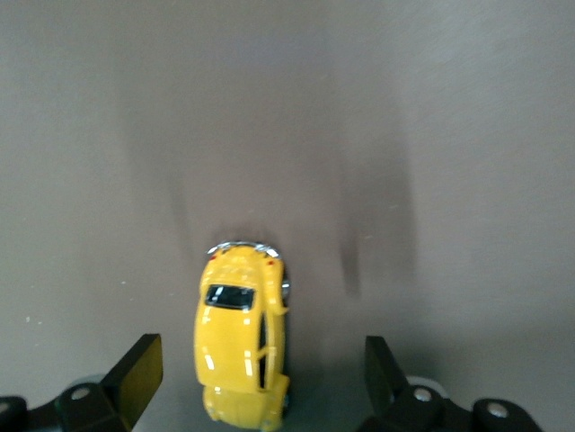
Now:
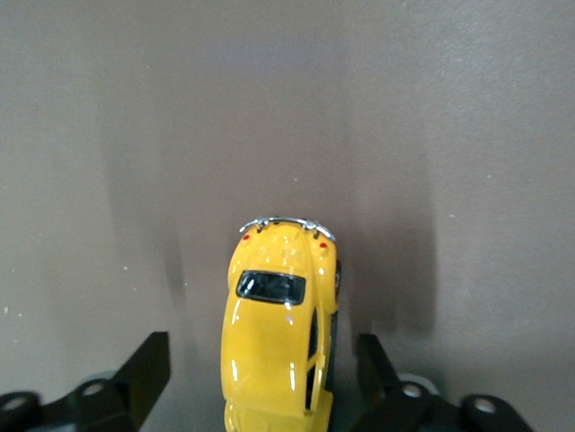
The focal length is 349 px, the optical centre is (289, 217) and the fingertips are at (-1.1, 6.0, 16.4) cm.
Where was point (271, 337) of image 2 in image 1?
[231, 335]
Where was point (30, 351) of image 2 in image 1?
[49, 352]
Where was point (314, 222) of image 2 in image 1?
[265, 245]
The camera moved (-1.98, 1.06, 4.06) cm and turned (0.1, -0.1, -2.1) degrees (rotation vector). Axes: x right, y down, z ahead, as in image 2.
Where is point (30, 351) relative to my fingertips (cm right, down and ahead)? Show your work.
Match in image 1: (49, 352)
Lens distortion: small
With the camera's turn undone = (49, 352) rotated by (-0.1, 0.1, 2.1) degrees = (45, 344)
Parallax in x = 45 − 30 = 15 px
Pixels from centre = 45 − 289 = -244 px
Depth = (focal length × move right − pixels from centre × move ahead) ÷ parallax = (349 × (-1.98) − (-244) × 4.06) ÷ 15 = (-691.02 − (-990.64)) ÷ 15 = 299.62 ÷ 15 = 20.0 cm
Right of the camera ≈ -15.1 cm
Down from the camera ≈ 7.8 cm
From the fingertips = (right, down, depth) − fingertips = (-15.1, 7.8, 20.0) − (-1.1, 6.0, 16.4) = (-14.0, 1.8, 3.6) cm
Would the fingertips close on that exact spot? no
